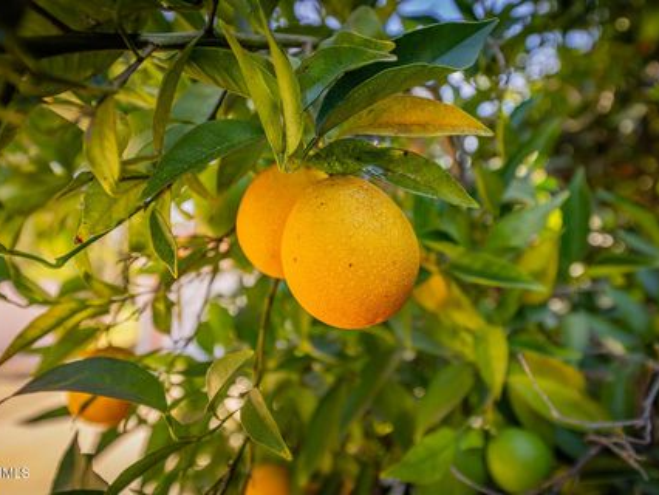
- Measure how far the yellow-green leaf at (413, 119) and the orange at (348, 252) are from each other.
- 0.07 metres
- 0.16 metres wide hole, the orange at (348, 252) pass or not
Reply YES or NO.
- YES
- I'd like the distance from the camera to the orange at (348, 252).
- 0.42 metres
